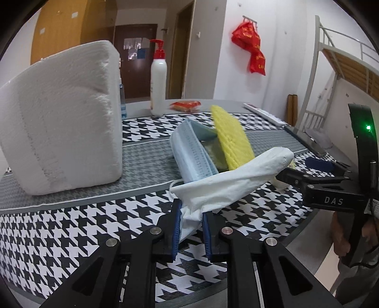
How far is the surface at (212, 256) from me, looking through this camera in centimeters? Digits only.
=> 6.5
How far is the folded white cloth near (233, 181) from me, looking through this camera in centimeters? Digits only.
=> 10.2
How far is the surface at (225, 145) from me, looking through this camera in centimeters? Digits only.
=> 17.2
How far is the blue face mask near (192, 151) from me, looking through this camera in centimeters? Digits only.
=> 16.3
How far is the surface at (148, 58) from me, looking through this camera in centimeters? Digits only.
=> 279.2
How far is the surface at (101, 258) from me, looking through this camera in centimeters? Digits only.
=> 5.0
